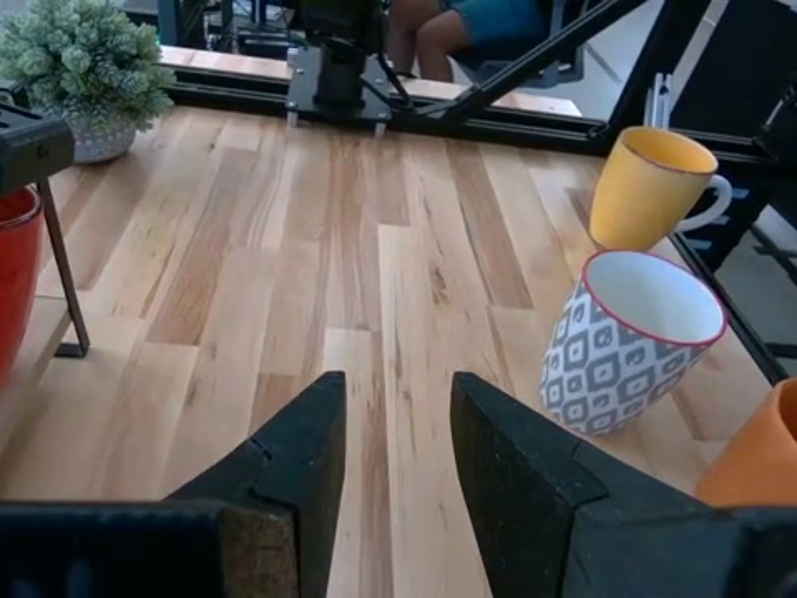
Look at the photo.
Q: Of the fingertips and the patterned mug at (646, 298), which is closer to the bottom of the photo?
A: the fingertips
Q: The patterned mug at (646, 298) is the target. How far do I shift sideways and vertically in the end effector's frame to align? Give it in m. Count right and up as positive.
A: [0.180, -0.062]
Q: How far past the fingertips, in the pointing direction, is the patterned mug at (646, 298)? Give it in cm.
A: 23.7
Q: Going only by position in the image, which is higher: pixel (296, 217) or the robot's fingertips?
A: pixel (296, 217)
